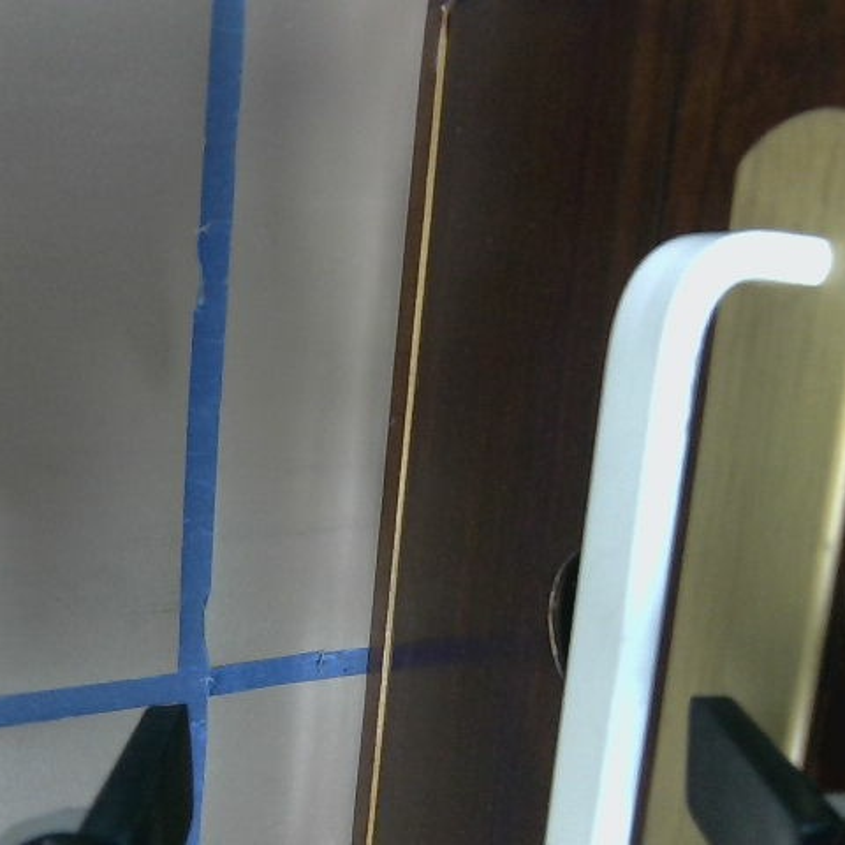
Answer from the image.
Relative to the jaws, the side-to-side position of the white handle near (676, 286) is 3.3 centimeters right.
